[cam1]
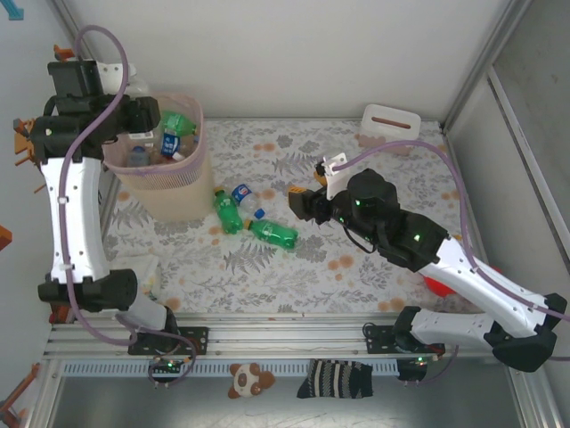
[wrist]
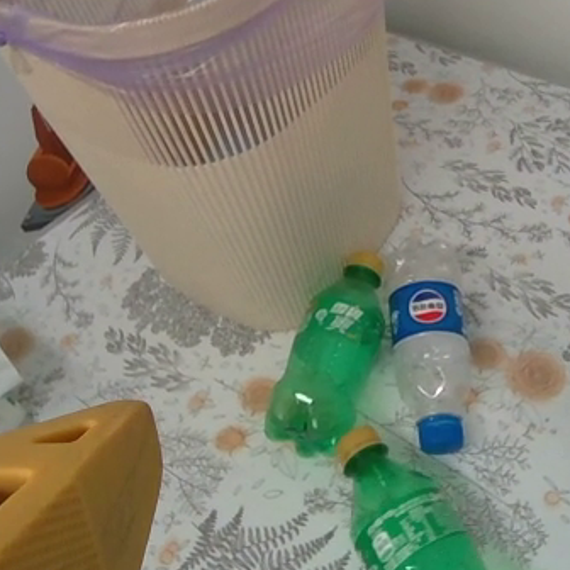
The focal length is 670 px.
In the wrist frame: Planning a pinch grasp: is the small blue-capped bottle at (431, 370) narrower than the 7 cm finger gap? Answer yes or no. Yes.
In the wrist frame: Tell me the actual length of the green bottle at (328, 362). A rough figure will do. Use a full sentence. Taking its longest dimension, the green bottle at (328, 362) measures about 14 cm.
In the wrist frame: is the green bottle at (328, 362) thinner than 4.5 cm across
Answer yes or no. No.
